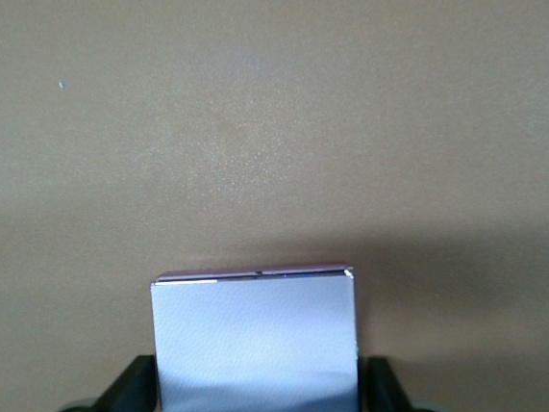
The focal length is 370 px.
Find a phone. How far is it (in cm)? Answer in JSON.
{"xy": [257, 353], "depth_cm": 13.7}
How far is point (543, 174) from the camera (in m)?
0.137
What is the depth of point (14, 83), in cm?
15.4
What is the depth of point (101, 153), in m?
0.152
